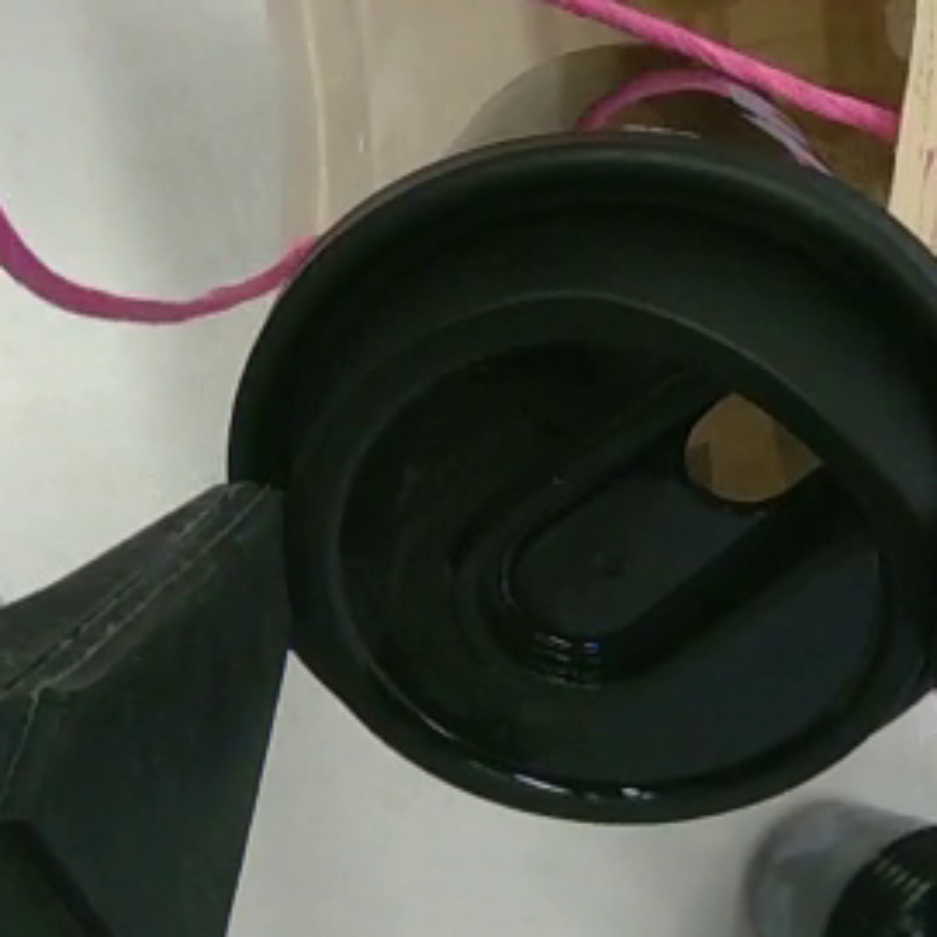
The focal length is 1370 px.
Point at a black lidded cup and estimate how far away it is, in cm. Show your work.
Pixel: (620, 344)
Opposite edges: (275, 312), (931, 616)
Apparent span = sqrt((931 - 275)**2 + (616 - 312)**2) = 723 px
True span ~ 7.5 cm
Depth = focal length * true span / apparent span = 1370 * 7.5 / 723 = 14.2 cm
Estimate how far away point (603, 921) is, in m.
0.47
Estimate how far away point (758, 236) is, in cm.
13.9
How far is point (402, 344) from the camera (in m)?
0.13
